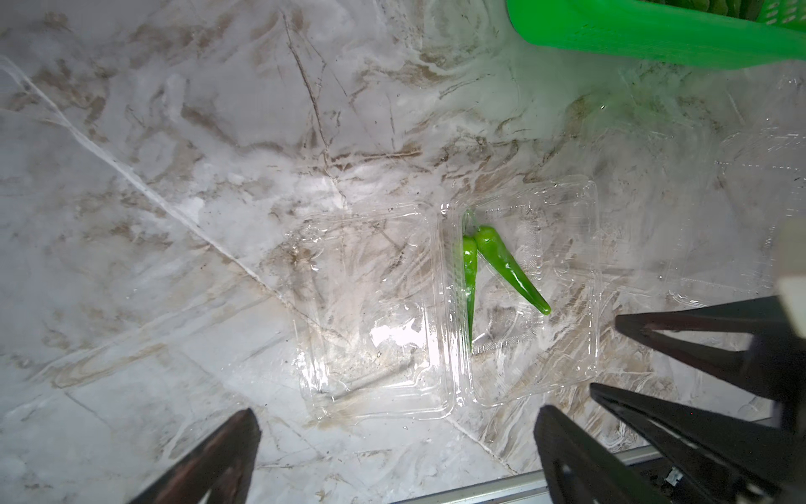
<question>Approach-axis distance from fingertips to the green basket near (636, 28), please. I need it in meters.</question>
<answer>~0.174 meters</answer>
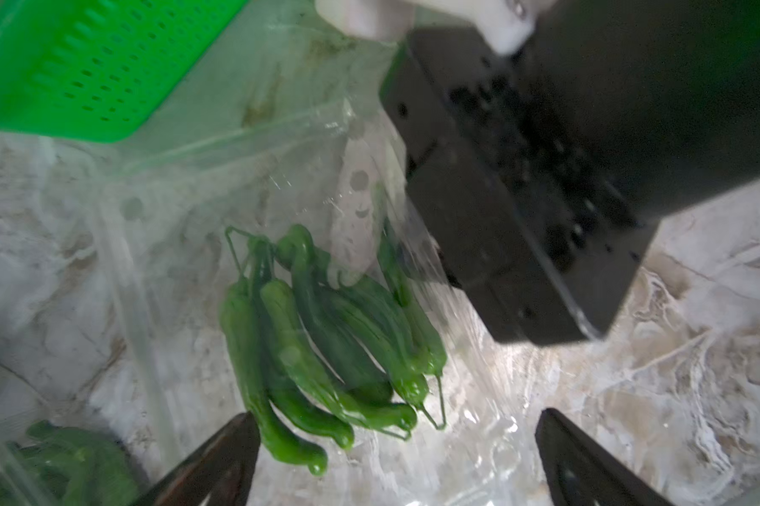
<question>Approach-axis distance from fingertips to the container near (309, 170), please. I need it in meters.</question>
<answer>~0.133 meters</answer>
